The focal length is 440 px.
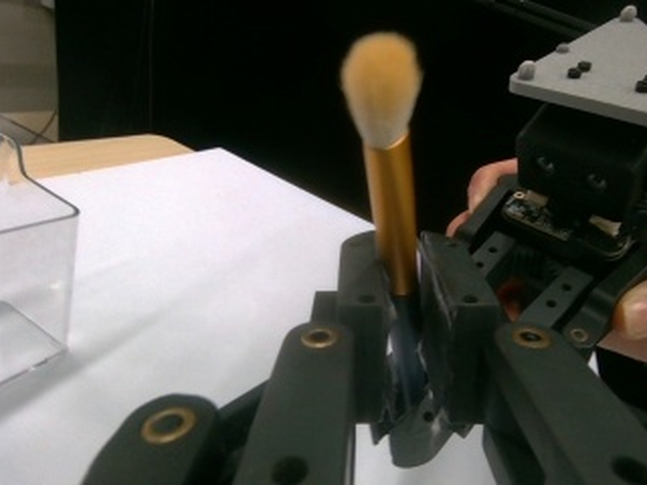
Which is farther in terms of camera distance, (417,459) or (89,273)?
(89,273)

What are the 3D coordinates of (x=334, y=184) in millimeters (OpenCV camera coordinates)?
(33, -159, 1217)

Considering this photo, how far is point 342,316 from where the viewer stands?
7.7cm

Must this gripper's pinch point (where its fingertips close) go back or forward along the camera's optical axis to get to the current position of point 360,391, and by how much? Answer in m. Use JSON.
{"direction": "back", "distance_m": 0.033}

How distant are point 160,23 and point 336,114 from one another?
1.950 feet

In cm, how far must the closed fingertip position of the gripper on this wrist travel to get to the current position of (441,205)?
104.0

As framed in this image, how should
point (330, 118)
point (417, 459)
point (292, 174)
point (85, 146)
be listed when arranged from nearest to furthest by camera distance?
point (417, 459), point (85, 146), point (330, 118), point (292, 174)

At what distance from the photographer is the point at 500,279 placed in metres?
0.167

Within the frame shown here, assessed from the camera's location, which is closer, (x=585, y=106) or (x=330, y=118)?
(x=585, y=106)

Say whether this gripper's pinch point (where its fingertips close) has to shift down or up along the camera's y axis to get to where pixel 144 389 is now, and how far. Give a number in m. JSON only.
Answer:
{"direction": "down", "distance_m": 0.070}

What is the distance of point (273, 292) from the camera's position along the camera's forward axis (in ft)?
1.148

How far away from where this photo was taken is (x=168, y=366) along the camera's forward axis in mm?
256

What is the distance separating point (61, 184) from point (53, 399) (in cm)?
23.5

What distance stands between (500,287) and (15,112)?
5.857ft

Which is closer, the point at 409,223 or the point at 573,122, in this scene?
the point at 409,223

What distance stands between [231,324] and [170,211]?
0.155 meters

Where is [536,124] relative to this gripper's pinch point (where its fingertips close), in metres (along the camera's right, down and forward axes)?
(0.056, -0.049, 0.036)

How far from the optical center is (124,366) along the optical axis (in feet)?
0.812

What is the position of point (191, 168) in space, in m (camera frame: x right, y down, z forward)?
(-0.147, -0.083, 0.504)

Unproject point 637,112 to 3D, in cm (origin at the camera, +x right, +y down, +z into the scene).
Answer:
(8.9, -3.7, 11.6)

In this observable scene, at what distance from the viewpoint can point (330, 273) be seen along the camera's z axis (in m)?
0.397

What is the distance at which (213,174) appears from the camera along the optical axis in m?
0.508

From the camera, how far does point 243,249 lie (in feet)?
1.277

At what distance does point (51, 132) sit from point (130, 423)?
206.1cm

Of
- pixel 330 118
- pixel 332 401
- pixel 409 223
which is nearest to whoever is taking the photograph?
pixel 332 401

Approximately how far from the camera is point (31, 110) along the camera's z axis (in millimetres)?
1562

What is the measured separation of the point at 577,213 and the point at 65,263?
0.734 feet
